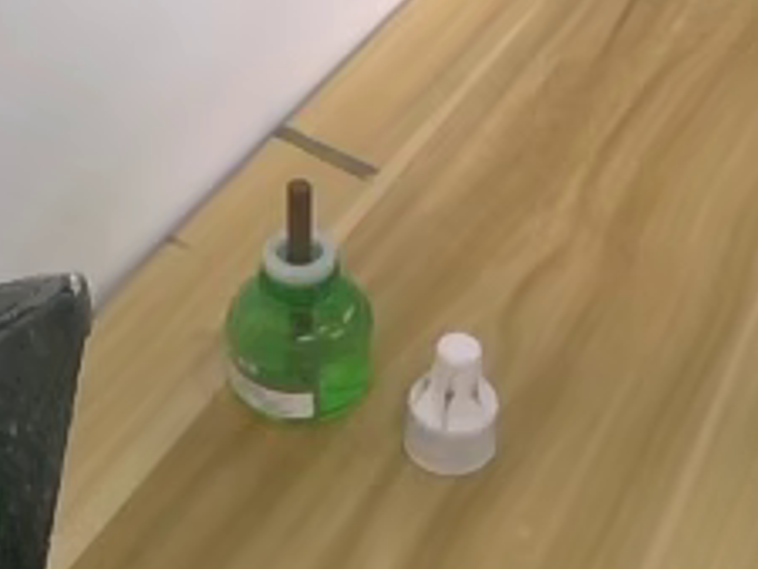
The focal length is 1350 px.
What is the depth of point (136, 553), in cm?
38.1
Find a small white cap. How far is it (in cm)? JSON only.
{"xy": [449, 409], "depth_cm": 38.9}
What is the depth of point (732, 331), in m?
0.461
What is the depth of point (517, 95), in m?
0.558
